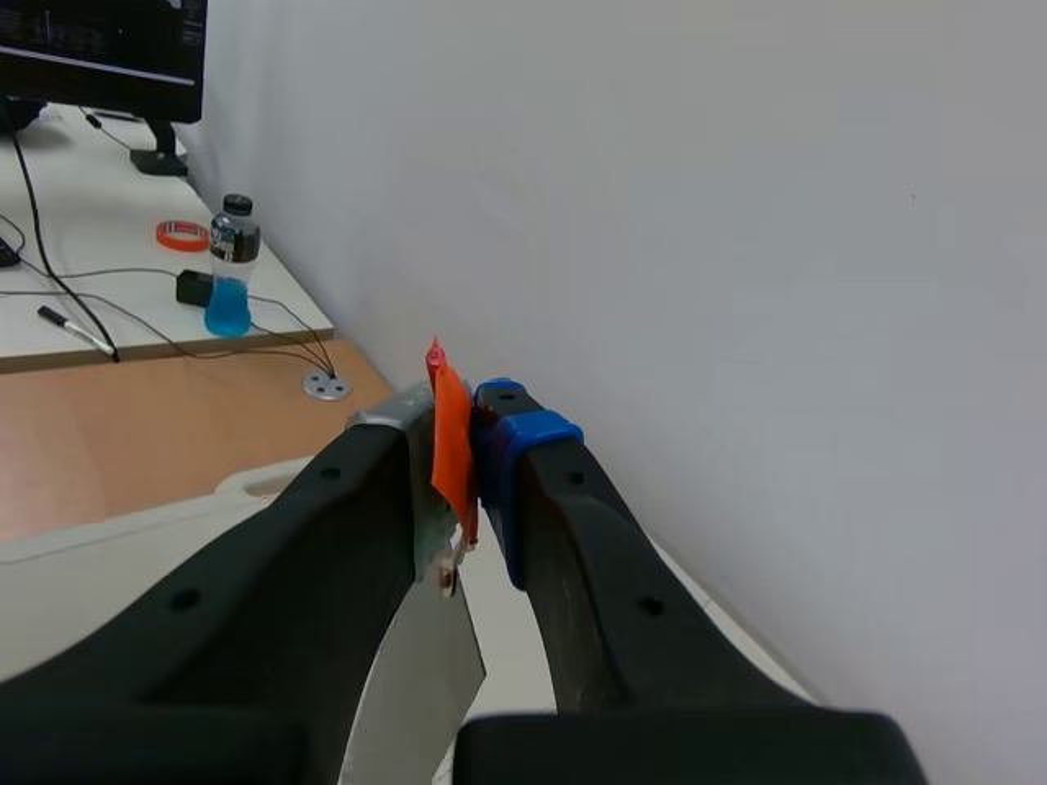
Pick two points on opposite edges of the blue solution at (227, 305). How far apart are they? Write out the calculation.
Actual size ~ 9.1 cm
Edges: (227, 278), (227, 336)
Apparent size = 336 - 278 = 58 px
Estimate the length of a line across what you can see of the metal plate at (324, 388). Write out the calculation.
Actual size ~ 7.2 cm
Edges: (303, 385), (350, 385)
Apparent size = 350 - 303 = 47 px
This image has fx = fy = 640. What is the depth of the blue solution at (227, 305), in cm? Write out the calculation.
Depth = focal length * actual size / apparent size = 640 * 9.1 / 58 = 100.4 cm
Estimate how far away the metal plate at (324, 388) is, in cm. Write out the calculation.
Depth = focal length * actual size / apparent size = 640 * 7.2 / 47 = 98.0 cm
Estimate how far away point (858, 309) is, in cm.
52.8
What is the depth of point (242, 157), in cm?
132.2
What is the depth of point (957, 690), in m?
0.517
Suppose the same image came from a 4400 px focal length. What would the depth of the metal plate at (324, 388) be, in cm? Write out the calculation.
Depth = focal length * actual size / apparent size = 4400 * 7.2 / 47 = 674.0 cm
